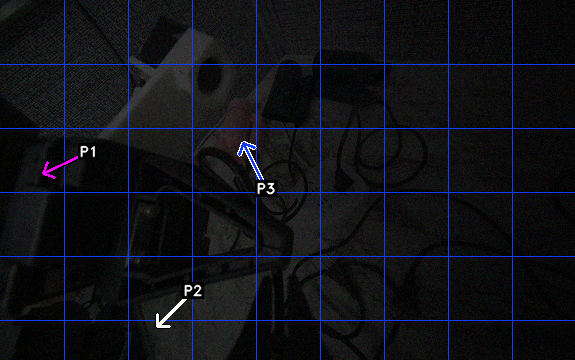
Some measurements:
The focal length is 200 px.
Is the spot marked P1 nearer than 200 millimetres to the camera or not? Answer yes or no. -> yes
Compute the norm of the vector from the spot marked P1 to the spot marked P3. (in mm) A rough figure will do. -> 398 millimetres
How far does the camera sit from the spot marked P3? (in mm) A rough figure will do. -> 466 millimetres
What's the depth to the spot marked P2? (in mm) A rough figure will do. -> 353 millimetres
